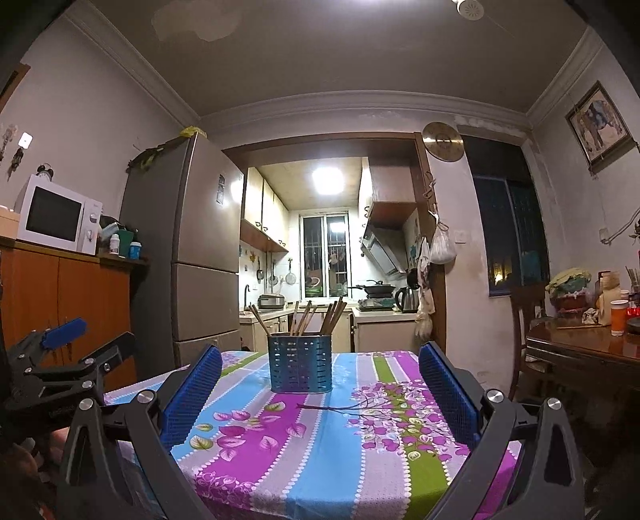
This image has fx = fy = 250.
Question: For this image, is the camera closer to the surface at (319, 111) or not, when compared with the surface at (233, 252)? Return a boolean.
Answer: false

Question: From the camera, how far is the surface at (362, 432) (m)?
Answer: 0.33 meters

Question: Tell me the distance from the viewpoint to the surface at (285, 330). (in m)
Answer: 2.85 meters

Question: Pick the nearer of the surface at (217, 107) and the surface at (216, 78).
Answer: the surface at (216, 78)

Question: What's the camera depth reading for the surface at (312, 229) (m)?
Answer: 3.98 meters

